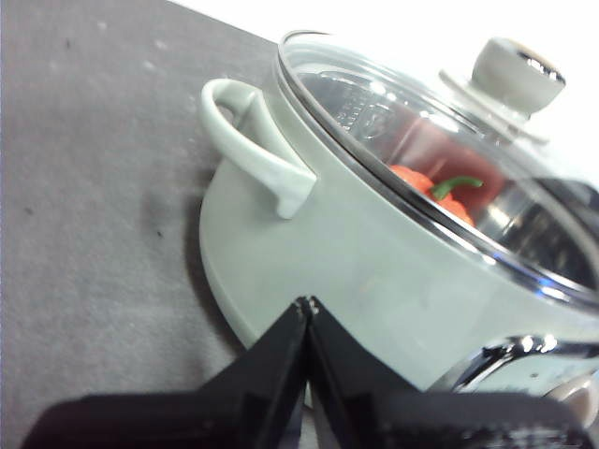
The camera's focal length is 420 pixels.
Q: Which of the spot at pixel (305, 267) and the spot at pixel (389, 76) is the camera farther from?
A: Looks like the spot at pixel (389, 76).
Q: What distance separates the spot at pixel (335, 273) from the camera (inches)? Roughly is fine.
A: It's roughly 7 inches from the lens.
Q: What depth would a depth sensor at the camera report for the spot at pixel (550, 36) (inches)? Roughly is fine.
A: Approximately 31 inches.
